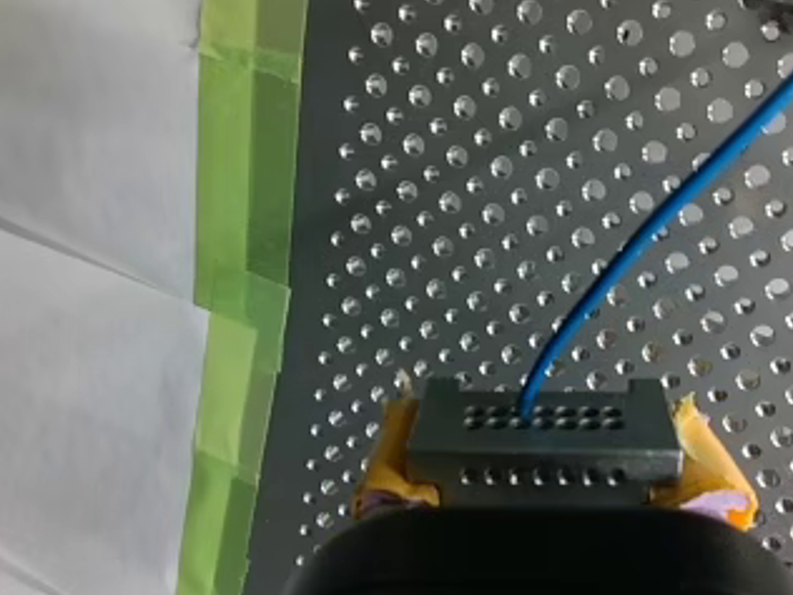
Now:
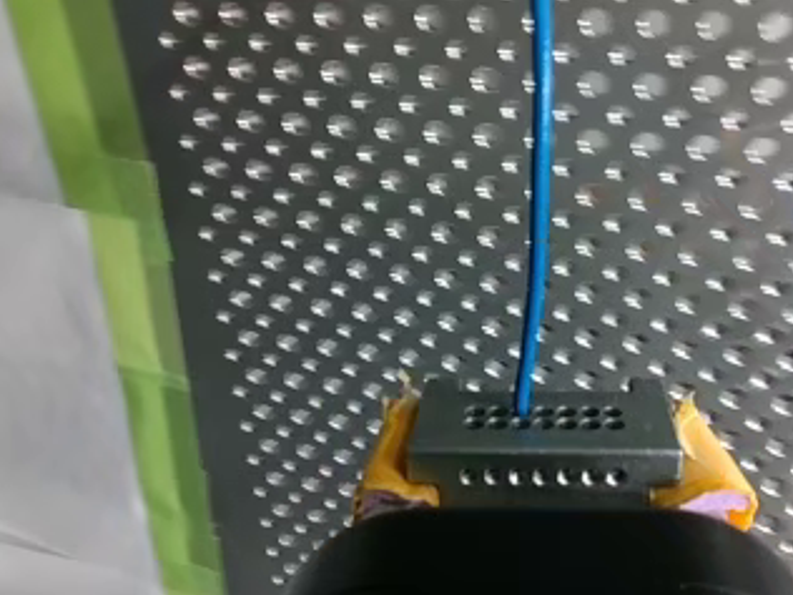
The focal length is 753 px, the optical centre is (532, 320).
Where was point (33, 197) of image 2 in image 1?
[164, 288]
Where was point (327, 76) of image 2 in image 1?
[473, 257]
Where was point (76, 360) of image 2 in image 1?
[155, 434]
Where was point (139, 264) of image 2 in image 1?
[248, 368]
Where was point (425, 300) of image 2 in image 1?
hidden
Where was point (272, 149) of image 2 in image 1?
[405, 302]
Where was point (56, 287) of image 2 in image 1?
[158, 368]
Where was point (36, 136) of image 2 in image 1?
[185, 240]
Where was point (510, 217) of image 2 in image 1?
hidden
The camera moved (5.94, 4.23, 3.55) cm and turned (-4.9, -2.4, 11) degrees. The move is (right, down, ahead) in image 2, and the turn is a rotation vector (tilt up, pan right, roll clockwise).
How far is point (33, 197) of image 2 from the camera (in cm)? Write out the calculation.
In image 1: (164, 288)
Lens distortion: small
With the camera's turn undone = (164, 288) rotated by (4.9, 2.4, -11) degrees = (196, 292)
Disparity in x = 196 - 33 = 163 px
Pixels from centre = 196 - 532 = -336 px
Depth = (focal length * move right - pixels from centre * move ahead) / disparity = (753 * 5.94 - (-336) * 3.55) / 163 = (4472.82 - (-1192.8)) / 163 = 5665.62 / 163 = 34.8 cm
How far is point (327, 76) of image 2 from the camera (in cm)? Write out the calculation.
In image 1: (473, 257)
Lens distortion: small
With the camera's turn undone = (473, 257) rotated by (4.9, 2.4, -11) degrees = (487, 202)
Disparity in x = 487 - 327 = 160 px
Pixels from centre = 487 - 532 = -45 px
Depth = (focal length * move right - pixels from centre * move ahead) / disparity = (753 * 5.94 - (-45) * 3.55) / 160 = (4472.82 - (-159.75)) / 160 = 4632.57 / 160 = 29.0 cm
